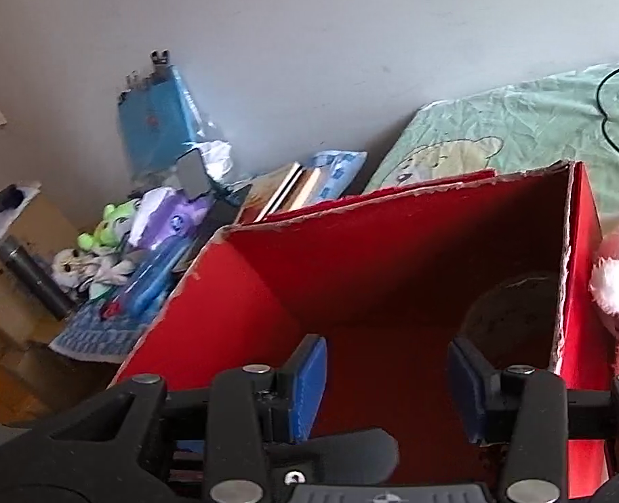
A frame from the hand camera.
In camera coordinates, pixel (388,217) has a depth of 328 millimetres.
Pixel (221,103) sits 950 millimetres from the camera.
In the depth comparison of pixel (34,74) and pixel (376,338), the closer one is pixel (376,338).
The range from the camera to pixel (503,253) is 304 millimetres.
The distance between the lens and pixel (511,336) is 303 millimetres.
